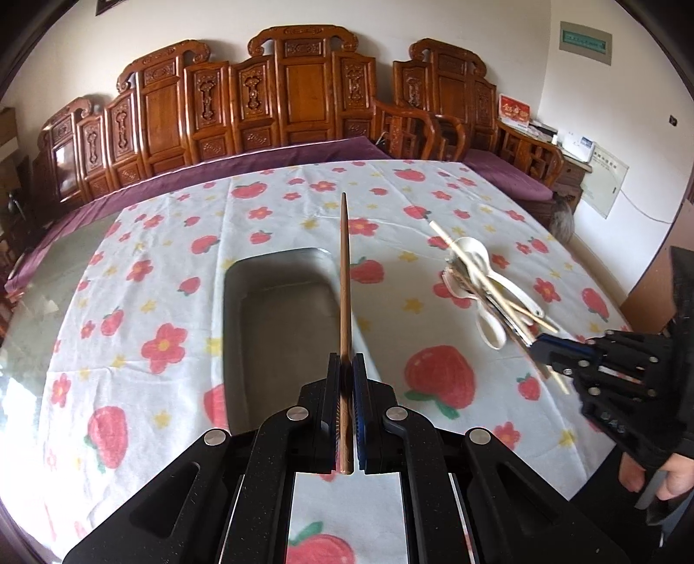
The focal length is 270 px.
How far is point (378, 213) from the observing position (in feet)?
1.517

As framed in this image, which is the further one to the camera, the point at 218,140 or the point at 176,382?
the point at 218,140

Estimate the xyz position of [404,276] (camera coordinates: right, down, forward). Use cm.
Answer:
(7.9, -2.6, 35.6)

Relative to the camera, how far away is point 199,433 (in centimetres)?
20.2

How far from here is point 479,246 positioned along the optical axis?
0.362 meters

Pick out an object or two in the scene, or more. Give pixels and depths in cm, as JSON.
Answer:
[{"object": "dark brown chopstick", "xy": [345, 278], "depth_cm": 15.8}, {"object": "strawberry-print tablecloth", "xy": [143, 304], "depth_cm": 30.2}, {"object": "metal tray", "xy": [278, 321], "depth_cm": 29.6}, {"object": "pale chopstick", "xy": [482, 278], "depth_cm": 32.9}]

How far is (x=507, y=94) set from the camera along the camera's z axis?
113.9cm

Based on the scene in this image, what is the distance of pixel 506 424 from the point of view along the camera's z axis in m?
0.216

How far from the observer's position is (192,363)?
25.2cm

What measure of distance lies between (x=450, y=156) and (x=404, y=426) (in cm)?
105.6

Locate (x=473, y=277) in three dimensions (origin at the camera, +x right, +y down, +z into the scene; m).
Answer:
(0.171, -0.024, 0.332)

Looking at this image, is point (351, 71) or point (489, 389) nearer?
point (489, 389)

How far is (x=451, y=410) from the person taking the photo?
0.232 metres

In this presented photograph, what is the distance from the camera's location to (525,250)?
0.420 m

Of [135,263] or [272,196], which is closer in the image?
[135,263]

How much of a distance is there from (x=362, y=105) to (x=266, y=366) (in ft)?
4.251

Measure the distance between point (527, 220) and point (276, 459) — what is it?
0.665 metres

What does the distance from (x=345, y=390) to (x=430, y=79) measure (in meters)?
1.576
